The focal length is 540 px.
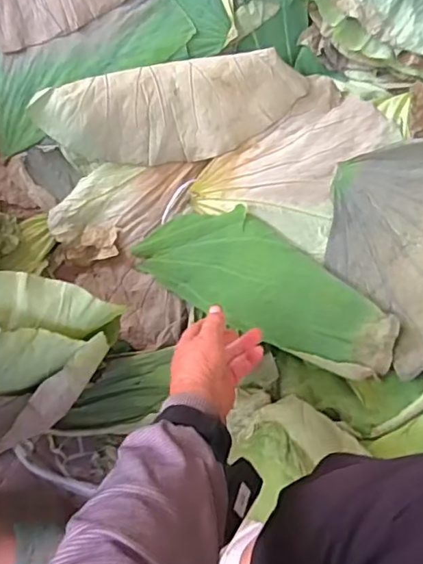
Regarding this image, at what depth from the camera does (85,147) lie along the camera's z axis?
0.691 meters

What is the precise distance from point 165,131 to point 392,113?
11.80 inches

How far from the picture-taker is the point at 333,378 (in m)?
0.632

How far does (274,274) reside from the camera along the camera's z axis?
2.077 feet

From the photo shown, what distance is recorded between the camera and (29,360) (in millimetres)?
528

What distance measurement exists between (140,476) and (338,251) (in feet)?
1.259

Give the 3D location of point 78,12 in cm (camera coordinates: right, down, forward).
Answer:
(-18.6, -37.5, 72.1)

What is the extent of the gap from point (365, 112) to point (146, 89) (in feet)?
0.956

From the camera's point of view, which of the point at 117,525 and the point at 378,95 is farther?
the point at 378,95

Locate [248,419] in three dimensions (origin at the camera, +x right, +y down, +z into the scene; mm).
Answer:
(43, 155, 631)

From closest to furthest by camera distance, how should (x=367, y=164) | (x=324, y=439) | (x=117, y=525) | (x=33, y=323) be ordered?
(x=117, y=525) < (x=33, y=323) < (x=324, y=439) < (x=367, y=164)

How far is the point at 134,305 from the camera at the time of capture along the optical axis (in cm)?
69.8

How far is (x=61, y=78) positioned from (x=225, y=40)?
0.235 meters

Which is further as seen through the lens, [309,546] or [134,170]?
[134,170]

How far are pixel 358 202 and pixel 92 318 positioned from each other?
1.118ft

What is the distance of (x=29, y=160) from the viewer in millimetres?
744

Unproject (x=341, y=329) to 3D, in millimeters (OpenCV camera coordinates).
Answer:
(149, 53, 622)

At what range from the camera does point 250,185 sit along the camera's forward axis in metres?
0.665

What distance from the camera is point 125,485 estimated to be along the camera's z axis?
0.347 m

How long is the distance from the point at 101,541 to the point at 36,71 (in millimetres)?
650

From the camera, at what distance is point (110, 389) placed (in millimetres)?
663

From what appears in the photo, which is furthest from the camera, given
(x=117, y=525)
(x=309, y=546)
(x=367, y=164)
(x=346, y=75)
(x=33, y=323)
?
(x=346, y=75)

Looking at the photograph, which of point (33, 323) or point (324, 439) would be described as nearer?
point (33, 323)
